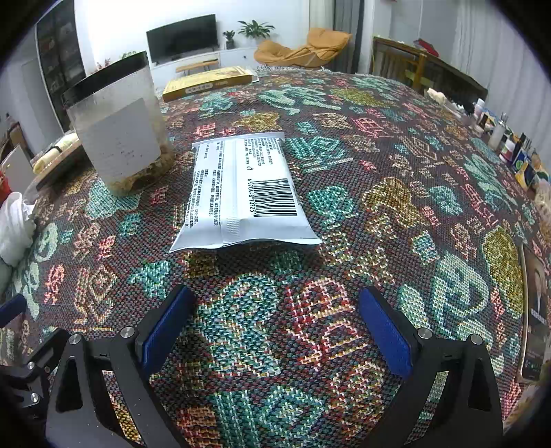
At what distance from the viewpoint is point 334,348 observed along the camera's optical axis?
3.86 inches

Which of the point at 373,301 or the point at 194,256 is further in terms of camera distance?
the point at 194,256

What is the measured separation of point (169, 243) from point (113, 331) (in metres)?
0.077

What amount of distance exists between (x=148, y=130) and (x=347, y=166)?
18.2cm

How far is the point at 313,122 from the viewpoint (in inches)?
9.52

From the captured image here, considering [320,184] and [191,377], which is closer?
[191,377]

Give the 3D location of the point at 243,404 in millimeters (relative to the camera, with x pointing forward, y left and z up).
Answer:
(80, 14, -89)

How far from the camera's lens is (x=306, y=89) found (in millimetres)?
331

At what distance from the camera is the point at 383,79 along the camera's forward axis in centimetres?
46.8

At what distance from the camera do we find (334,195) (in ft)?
0.535

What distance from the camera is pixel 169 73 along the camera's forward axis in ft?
6.278

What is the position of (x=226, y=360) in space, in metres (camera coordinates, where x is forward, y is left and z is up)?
(0.095, 0.024, -0.070)

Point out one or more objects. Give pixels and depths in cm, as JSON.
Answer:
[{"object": "white soft packet", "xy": [241, 193], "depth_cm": 13.1}, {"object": "yellow box", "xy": [210, 83], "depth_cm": 34.2}]

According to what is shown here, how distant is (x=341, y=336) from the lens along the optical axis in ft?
0.333

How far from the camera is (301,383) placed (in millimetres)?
87

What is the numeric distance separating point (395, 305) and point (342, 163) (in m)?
0.134

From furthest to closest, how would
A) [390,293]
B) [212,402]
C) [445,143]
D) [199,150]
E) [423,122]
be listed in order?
[423,122] > [445,143] > [199,150] > [390,293] > [212,402]

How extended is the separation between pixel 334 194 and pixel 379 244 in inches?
2.13
